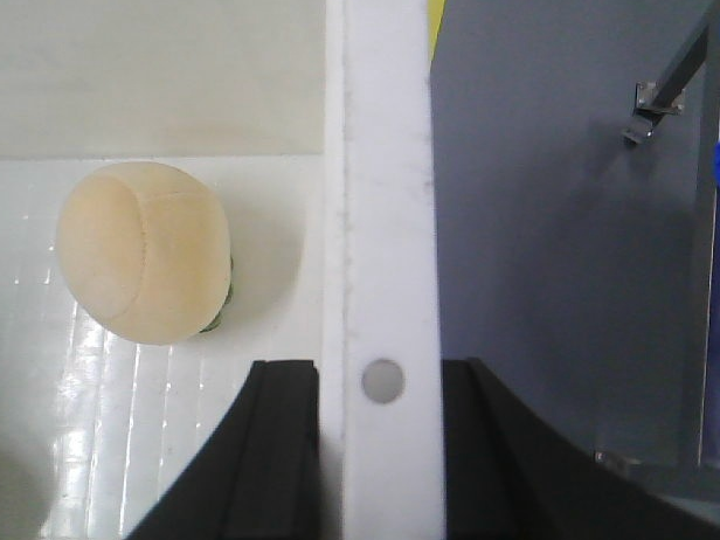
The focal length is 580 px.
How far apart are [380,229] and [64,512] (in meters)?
0.298

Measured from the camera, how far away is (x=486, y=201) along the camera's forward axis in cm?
122.6

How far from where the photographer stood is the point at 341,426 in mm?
76

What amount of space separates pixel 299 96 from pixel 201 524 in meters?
0.221

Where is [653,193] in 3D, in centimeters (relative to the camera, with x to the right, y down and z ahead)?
(61.9, -16.2, 121.7)

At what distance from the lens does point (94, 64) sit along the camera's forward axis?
239mm

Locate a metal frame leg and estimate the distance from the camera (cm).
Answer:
(663, 84), 115.5 cm

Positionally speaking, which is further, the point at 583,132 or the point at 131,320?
the point at 583,132

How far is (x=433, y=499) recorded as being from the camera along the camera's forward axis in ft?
0.235

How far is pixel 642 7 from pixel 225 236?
138.4 cm

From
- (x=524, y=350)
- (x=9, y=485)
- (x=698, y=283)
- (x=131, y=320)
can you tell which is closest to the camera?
(x=131, y=320)

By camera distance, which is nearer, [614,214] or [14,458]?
[14,458]

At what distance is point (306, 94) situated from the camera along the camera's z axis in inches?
10.29

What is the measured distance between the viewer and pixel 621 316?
1.146 metres

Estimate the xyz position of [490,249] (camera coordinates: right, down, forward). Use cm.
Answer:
(27.0, -4.3, 119.6)

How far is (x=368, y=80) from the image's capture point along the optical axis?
3.63 inches

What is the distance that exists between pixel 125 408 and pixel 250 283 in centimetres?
9.2

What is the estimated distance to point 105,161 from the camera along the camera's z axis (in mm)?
333
